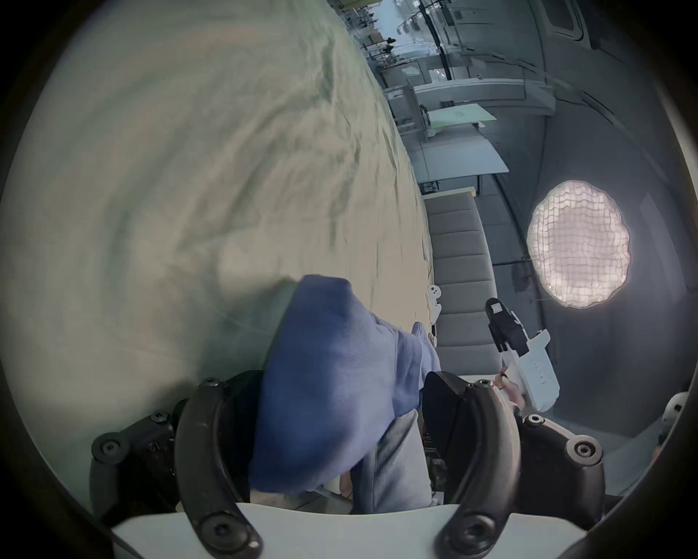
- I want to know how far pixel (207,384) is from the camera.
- It's roughly 6.2 centimetres from the lens.
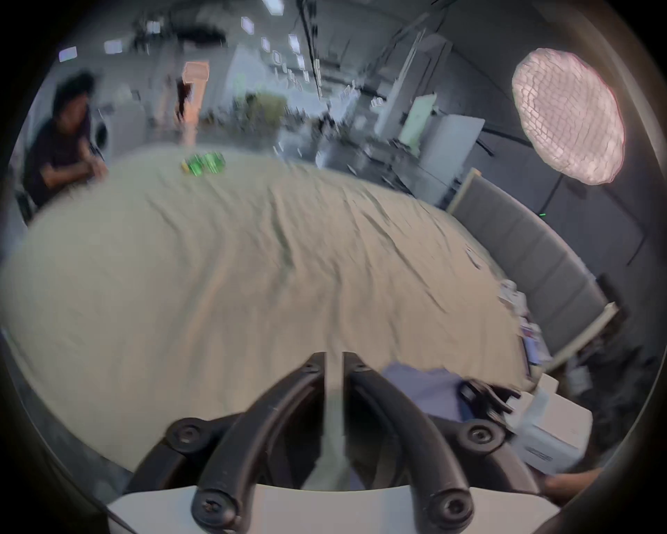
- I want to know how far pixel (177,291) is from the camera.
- It's roughly 22.0 centimetres from the lens.
